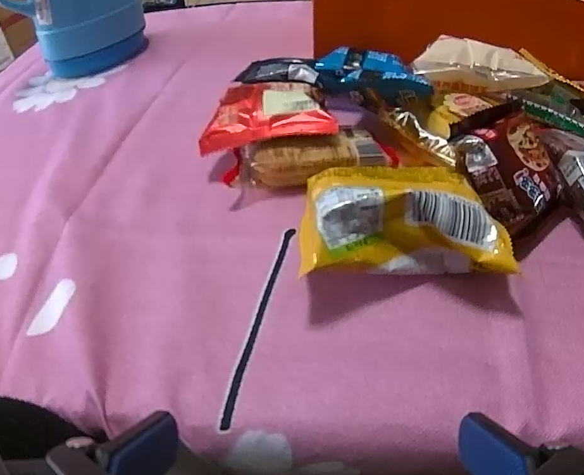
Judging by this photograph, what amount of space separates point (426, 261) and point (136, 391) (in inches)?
5.98

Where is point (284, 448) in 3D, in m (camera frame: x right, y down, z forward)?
(-0.004, 0.084, 0.177)

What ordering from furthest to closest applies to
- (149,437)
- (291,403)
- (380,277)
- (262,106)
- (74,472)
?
(262,106) → (380,277) → (291,403) → (149,437) → (74,472)

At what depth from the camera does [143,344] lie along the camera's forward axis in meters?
0.22

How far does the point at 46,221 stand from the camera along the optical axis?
29.1cm

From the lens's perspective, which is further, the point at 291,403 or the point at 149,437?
the point at 291,403

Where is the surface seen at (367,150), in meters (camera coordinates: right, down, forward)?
(0.045, -0.054, 0.283)

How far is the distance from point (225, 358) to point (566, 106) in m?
0.29

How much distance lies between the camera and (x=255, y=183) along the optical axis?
0.30 metres

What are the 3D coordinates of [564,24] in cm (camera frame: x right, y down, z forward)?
(24.3, -20.7, 35.2)

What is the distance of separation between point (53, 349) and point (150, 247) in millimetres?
81

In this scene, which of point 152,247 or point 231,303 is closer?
point 231,303

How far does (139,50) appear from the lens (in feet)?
1.66

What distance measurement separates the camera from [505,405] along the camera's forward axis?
18.1 centimetres

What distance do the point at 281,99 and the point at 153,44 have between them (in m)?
0.31

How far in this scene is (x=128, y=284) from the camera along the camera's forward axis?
9.62 inches

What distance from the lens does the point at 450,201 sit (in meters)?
0.21

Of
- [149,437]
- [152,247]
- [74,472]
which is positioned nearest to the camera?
[74,472]

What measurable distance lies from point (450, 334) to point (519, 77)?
0.20 m

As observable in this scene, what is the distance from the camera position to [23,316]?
0.763ft

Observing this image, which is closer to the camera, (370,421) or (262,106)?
(370,421)

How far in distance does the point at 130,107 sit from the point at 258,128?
0.17 metres

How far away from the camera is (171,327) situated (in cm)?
22.3
